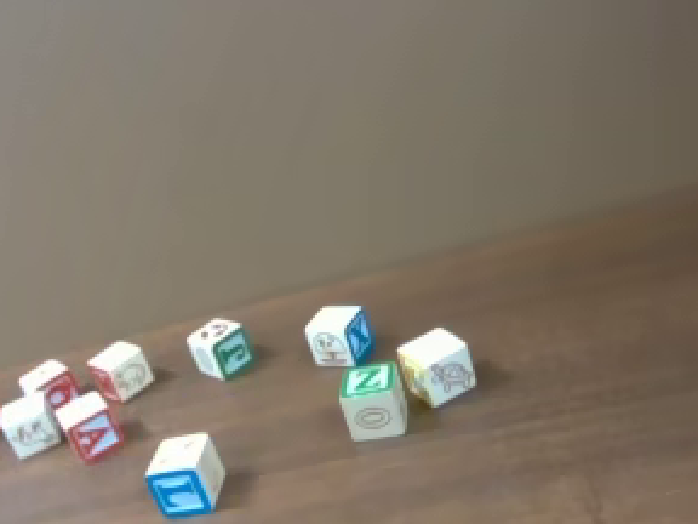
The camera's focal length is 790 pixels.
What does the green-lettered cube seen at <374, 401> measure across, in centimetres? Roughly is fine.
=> 3 centimetres
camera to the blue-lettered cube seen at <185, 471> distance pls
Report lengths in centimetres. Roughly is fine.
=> 42 centimetres
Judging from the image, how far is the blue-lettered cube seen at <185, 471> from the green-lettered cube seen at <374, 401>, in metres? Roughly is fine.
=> 0.11 metres
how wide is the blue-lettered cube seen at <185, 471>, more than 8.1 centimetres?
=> no
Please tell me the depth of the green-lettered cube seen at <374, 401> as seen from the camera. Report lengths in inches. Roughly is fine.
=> 17 inches
